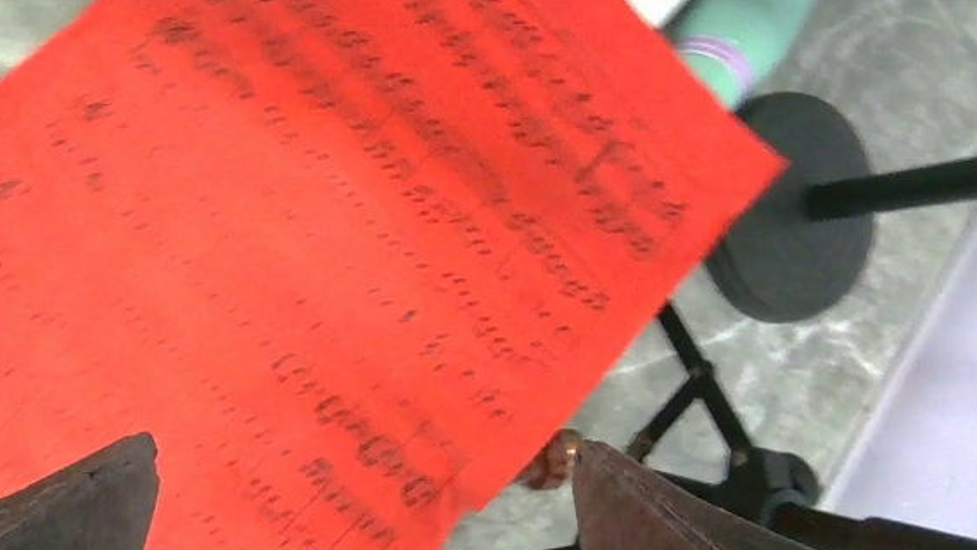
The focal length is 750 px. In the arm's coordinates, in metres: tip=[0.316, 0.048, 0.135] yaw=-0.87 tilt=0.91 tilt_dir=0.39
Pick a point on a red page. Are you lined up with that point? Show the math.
Red page: at (301, 232)
Going straight down, the gripper lands at: (252, 407)
Offset right in the picture ≈ 0.016 m
Offset up in the picture ≈ 0.058 m
Picture right, in the arm's axes = (cos(yaw), sin(yaw)) = (cos(-0.87), sin(-0.87)) = (0.645, -0.764)
Picture up, in the arm's axes = (-sin(yaw), cos(yaw)) = (0.764, 0.645)
Move = offset right · picture right + offset up · picture up = 0.016 · (0.645, -0.764) + 0.058 · (0.764, 0.645) = (0.055, 0.025) m
Goal = tip + move = (0.316, 0.048) + (0.055, 0.025) = (0.371, 0.073) m
Length of the move = √(0.055² + 0.025²) = 0.060 m
Lined up (within 0.02 m)? 0.060 ≥ 0.02, so no
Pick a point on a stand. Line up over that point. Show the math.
Stand: at (785, 263)
Going straight down, the gripper lands at: (252, 407)
Offset right in the picture ≈ 0.250 m
Offset up in the picture ≈ 0.059 m
Picture right, in the arm's axes = (cos(yaw), sin(yaw)) = (cos(-0.87), sin(-0.87)) = (0.645, -0.764)
Picture up, in the arm's axes = (-sin(yaw), cos(yaw)) = (0.764, 0.645)
Move = offset right · picture right + offset up · picture up = 0.250 · (0.645, -0.764) + 0.059 · (0.764, 0.645) = (0.206, -0.153) m
Goal = tip + move = (0.316, 0.048) + (0.206, -0.153) = (0.522, -0.105) m
Length of the move = √(0.206² + (-0.153)²) = 0.257 m
Already lined up (within 0.02 m)? 0.257 ≥ 0.02, so no
